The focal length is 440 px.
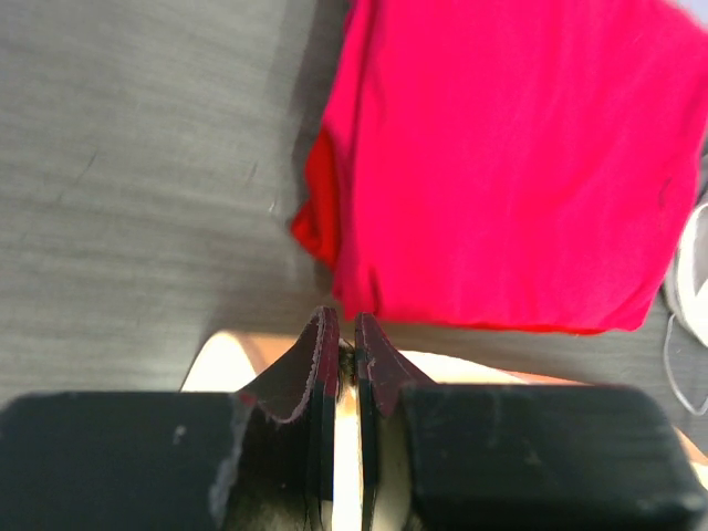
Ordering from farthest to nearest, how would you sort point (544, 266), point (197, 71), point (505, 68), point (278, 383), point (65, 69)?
point (544, 266)
point (505, 68)
point (197, 71)
point (65, 69)
point (278, 383)

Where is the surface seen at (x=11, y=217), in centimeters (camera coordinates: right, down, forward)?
(-12.4, -1.8, 15.5)

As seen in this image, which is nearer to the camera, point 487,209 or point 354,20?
point 354,20

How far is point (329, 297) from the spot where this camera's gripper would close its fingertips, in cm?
7.1

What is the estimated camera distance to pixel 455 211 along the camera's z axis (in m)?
0.206

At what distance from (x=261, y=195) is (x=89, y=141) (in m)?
0.070

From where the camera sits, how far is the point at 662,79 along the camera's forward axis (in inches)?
10.49

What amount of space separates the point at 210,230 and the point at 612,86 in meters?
0.245

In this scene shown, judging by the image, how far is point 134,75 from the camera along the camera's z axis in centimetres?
16.9

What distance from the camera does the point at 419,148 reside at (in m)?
0.188

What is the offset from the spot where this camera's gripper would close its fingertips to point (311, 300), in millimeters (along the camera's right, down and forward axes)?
(-18, -2, 65)

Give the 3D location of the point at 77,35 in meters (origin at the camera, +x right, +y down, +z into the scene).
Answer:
(-0.103, -0.086, 0.159)

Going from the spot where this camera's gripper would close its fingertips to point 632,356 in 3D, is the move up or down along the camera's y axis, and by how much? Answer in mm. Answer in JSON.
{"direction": "down", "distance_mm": 56}

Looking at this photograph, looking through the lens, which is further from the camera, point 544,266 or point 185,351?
point 544,266

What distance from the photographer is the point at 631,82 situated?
0.260 meters

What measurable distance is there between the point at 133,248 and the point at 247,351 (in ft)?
0.216

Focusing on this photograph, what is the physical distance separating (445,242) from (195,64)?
0.133m

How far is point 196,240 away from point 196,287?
20mm

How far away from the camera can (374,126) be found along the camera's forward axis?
0.581ft

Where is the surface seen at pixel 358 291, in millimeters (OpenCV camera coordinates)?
(2, 10, 189)

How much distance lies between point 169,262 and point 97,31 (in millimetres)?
91

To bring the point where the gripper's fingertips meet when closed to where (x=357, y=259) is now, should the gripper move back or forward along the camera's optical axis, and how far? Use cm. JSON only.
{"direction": "forward", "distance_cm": 3.5}

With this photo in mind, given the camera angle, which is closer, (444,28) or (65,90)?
(65,90)

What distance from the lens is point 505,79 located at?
205mm

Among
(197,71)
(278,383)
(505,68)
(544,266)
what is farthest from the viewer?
(544,266)

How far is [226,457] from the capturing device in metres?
0.031

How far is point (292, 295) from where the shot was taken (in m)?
0.210
